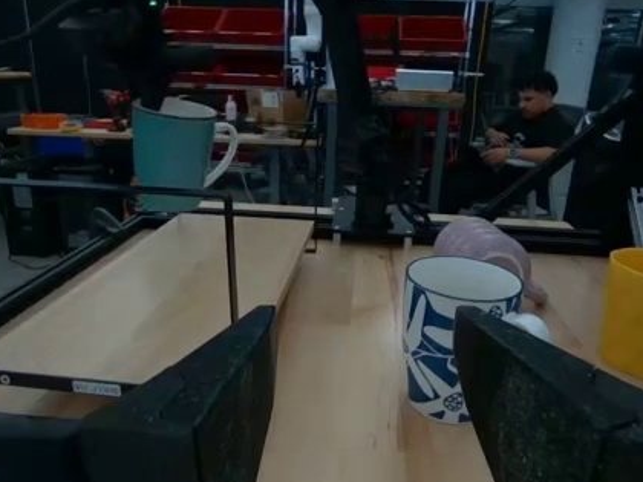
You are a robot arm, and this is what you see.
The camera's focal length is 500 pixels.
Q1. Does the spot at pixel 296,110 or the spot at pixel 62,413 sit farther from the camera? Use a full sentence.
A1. Between the spot at pixel 62,413 and the spot at pixel 296,110, the one that lies farther from the camera is the spot at pixel 296,110.

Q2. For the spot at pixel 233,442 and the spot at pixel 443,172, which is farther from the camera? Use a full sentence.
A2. Between the spot at pixel 443,172 and the spot at pixel 233,442, the one that lies farther from the camera is the spot at pixel 443,172.

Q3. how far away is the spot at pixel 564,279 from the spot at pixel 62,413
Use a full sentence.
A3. The distance separating the spot at pixel 62,413 and the spot at pixel 564,279 is roughly 58.9 centimeters.

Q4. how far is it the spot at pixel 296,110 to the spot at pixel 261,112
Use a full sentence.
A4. The estimated distance from the spot at pixel 261,112 to the spot at pixel 296,110 is 24.6 centimeters.

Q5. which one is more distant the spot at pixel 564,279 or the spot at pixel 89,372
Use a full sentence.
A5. Seen from the camera, of the spot at pixel 564,279 and the spot at pixel 89,372 the further one is the spot at pixel 564,279.

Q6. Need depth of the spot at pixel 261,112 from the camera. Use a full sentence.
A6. From the viewpoint of this photo, the spot at pixel 261,112 is 335.5 centimeters away.

